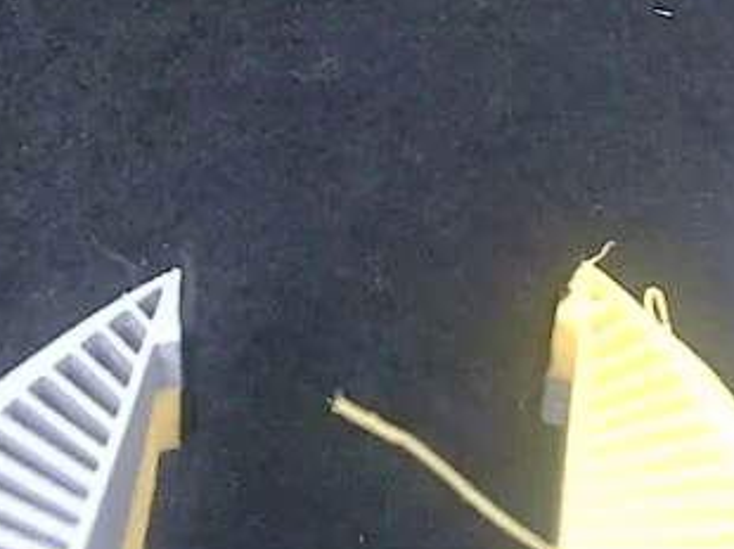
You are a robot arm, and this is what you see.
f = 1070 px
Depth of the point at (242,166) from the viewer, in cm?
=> about 17.4 cm
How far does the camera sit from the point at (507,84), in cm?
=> about 19.6 cm
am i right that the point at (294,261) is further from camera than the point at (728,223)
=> no
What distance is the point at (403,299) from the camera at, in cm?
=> about 17.8 cm
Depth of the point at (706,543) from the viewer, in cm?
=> about 9.5 cm
